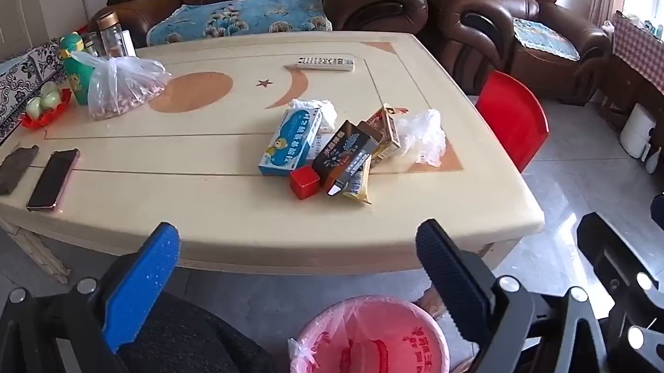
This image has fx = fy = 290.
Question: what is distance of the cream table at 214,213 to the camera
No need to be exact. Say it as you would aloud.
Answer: Fourteen inches

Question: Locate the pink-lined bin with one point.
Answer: 371,365

